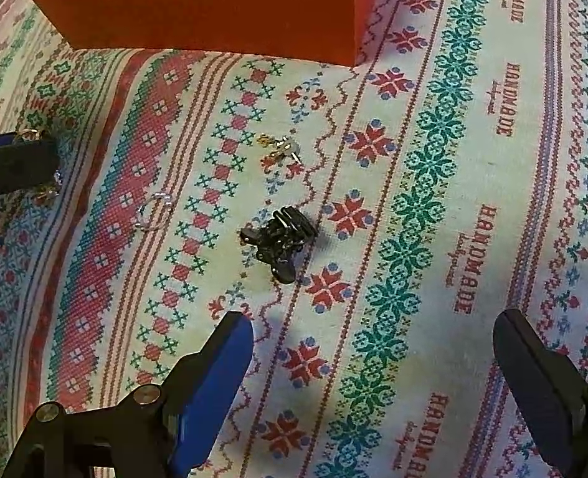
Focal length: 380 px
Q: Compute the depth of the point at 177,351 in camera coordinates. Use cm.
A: Its depth is about 14 centimetres.
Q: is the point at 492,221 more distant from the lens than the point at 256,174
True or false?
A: false
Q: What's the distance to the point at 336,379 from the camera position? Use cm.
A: Roughly 13 centimetres from the viewpoint.
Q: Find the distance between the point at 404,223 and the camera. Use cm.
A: Looks like 14 centimetres.
